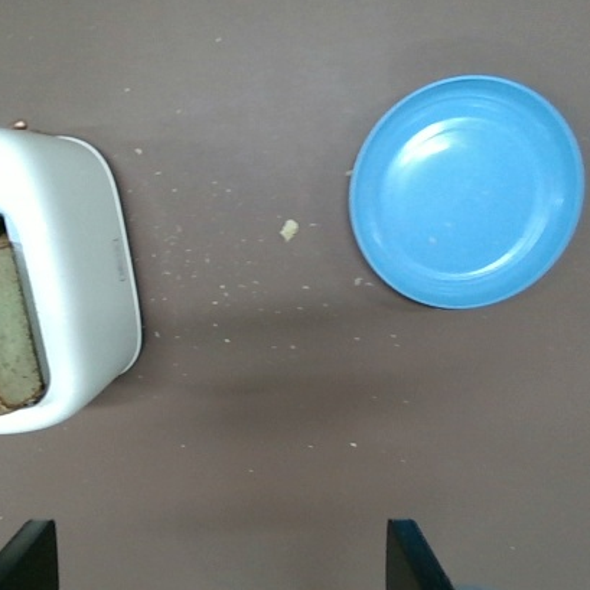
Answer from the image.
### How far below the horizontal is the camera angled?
80°.

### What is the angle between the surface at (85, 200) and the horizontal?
90°.

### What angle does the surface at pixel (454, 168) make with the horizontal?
2°.

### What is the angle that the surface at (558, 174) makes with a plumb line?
69°.

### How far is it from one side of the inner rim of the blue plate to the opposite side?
187 mm.

